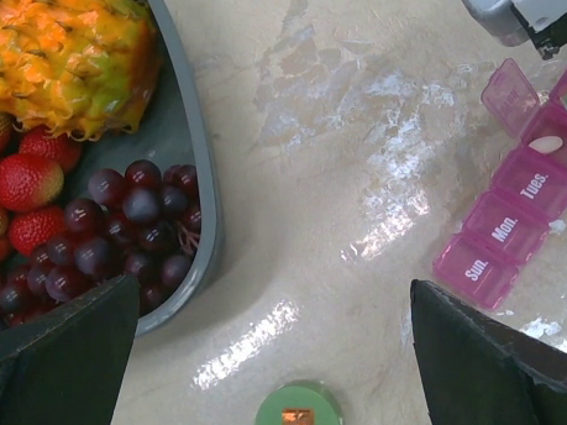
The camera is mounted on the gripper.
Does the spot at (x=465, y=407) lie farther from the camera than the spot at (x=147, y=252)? no
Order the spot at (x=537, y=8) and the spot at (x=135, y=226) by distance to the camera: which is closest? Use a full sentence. Measured from the camera, the closer of the spot at (x=537, y=8) and the spot at (x=135, y=226) is the spot at (x=537, y=8).
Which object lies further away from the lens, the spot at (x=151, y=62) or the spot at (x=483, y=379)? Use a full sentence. For the spot at (x=151, y=62) versus the spot at (x=483, y=379), the deeper object is the spot at (x=151, y=62).
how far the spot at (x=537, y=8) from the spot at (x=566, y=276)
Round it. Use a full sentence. Between the spot at (x=537, y=8) and the spot at (x=566, y=276), the distance is 8 inches.
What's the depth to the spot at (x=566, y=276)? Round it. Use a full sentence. The range from the camera to the spot at (x=566, y=276) is 10 inches.
